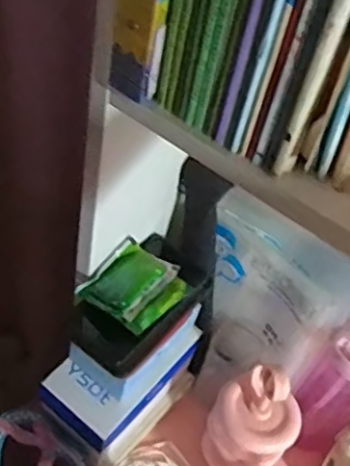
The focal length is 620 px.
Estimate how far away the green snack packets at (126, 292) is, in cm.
63.3
